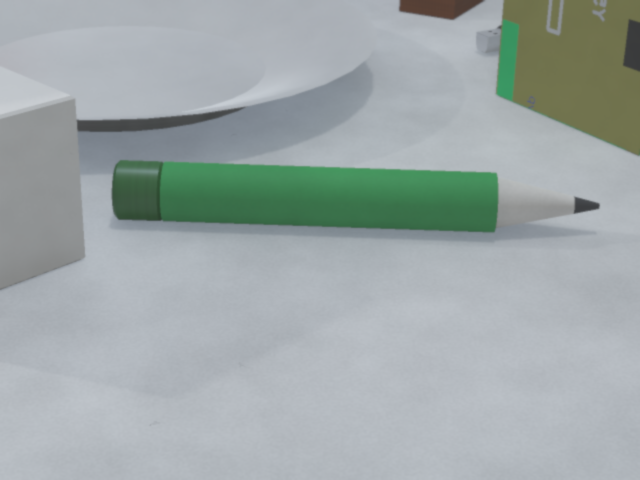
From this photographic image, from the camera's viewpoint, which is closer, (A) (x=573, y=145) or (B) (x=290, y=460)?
(B) (x=290, y=460)

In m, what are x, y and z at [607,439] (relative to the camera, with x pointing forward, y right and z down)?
(0.289, 0.064, 0.044)

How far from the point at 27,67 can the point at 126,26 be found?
66 mm

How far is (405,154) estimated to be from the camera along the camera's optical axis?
1.446 feet

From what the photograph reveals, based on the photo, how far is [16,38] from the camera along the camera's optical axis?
1.758ft

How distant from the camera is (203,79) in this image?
495mm

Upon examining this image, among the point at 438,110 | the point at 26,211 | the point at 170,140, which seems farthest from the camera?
the point at 438,110

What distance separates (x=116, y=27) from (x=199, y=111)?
0.15 meters

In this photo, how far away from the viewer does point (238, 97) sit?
47.4cm

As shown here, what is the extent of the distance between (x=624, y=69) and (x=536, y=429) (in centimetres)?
18.6

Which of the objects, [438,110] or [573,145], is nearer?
[573,145]

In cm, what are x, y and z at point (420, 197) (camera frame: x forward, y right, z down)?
(37.5, 2.9, -1.2)

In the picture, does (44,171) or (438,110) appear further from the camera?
(438,110)

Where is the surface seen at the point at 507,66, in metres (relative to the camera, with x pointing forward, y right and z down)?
(0.488, 0.070, -0.065)

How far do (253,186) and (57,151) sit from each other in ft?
0.20

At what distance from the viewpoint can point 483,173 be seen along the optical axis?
14.98 inches

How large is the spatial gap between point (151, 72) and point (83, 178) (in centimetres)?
9.7

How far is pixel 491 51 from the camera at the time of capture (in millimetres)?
542

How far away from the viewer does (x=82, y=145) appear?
0.44 m

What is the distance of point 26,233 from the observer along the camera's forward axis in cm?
34.6

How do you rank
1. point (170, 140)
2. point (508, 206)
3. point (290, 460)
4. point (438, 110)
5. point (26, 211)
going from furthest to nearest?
point (438, 110) > point (170, 140) > point (508, 206) > point (26, 211) > point (290, 460)

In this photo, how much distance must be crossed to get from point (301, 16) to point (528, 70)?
10.9 cm

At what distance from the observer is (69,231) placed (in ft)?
1.17
